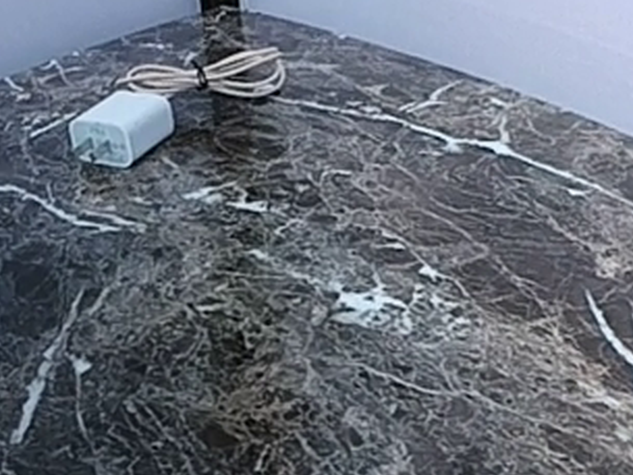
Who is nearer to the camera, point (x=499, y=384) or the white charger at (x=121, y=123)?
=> point (x=499, y=384)
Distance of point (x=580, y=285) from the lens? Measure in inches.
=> 11.4 in
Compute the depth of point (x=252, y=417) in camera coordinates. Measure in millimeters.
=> 228 mm
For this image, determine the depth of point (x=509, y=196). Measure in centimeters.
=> 34.9 cm
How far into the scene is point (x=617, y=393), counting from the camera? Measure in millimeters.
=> 238 mm
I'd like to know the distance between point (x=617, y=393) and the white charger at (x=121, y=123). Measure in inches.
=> 10.8 in
